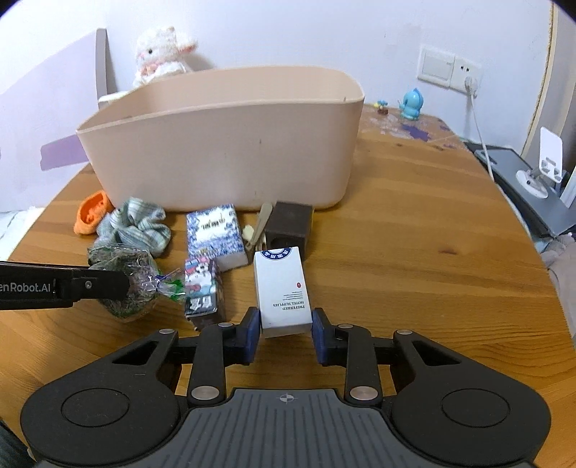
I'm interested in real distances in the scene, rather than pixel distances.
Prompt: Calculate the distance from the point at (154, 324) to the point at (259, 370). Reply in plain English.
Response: Around 0.090 metres.

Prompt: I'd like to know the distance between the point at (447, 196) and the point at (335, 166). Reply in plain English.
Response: Around 0.180 metres.

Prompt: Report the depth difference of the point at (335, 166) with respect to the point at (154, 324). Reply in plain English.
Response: Approximately 0.038 metres.

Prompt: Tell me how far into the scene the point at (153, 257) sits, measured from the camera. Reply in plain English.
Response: About 0.235 metres from the camera.

